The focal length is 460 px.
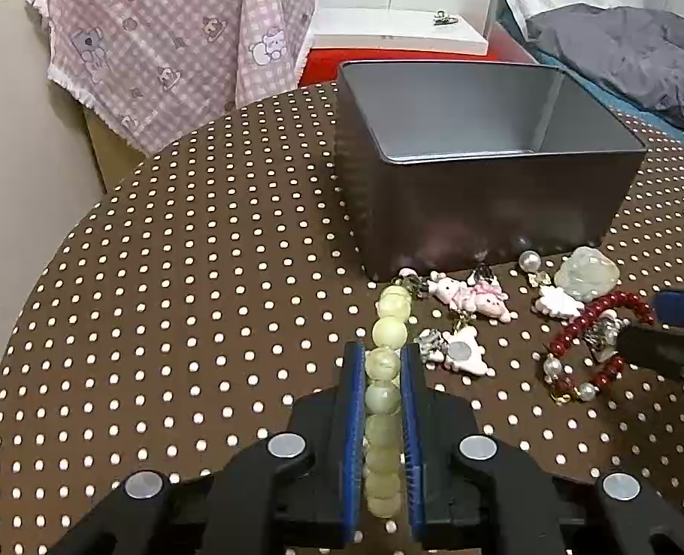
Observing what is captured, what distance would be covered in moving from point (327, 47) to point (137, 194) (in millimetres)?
1182

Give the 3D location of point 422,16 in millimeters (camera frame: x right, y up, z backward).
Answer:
(262, 882, -1380)

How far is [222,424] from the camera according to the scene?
16.4 cm

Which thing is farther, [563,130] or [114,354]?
[563,130]

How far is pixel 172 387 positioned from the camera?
0.173m

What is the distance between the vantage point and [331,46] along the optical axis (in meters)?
1.248

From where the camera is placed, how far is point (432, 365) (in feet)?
0.606

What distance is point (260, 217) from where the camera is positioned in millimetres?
240

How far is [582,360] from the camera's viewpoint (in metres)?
0.187

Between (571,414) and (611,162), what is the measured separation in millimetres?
117

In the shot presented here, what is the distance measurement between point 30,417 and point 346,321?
0.145 m

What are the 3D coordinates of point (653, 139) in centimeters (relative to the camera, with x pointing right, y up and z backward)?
(26.8, 11.7, -32.2)

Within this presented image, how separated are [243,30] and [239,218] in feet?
2.202

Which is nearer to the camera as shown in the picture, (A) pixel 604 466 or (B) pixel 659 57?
(A) pixel 604 466

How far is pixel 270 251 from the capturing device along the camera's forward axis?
22.4cm

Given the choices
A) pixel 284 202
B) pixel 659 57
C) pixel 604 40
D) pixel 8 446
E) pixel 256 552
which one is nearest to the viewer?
pixel 256 552

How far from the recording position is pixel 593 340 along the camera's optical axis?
19.1cm
